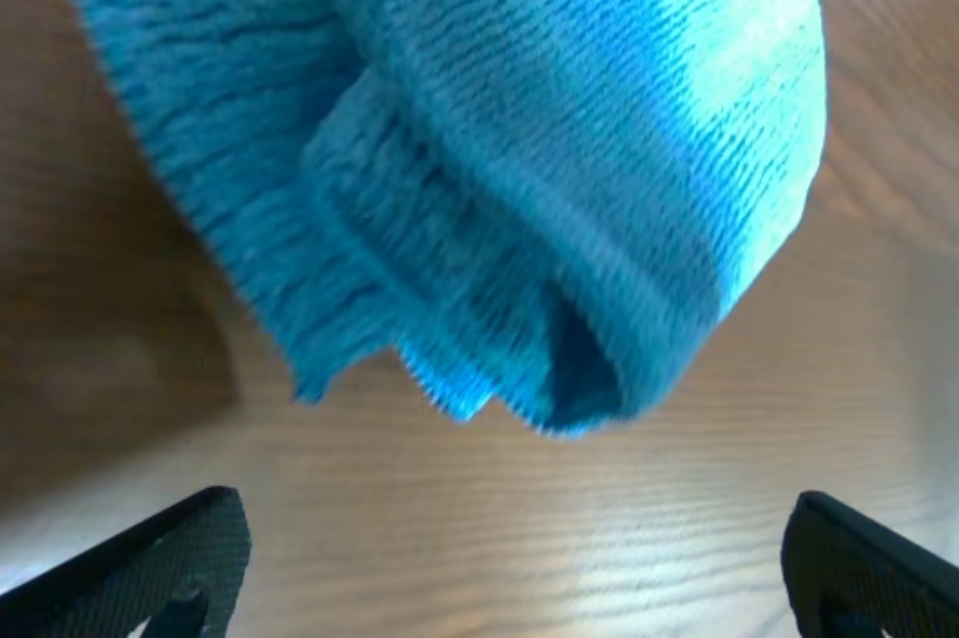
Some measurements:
Compared with the fingertips, the blue cloth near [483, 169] sits off to the side by 0.3 centimeters left.
In the pointing direction, the distance still to close between the jaws and the blue cloth is 1.8 centimeters.
The gripper's vertical error to the blue cloth, expressed in its own frame, is 5.2 centimeters up.
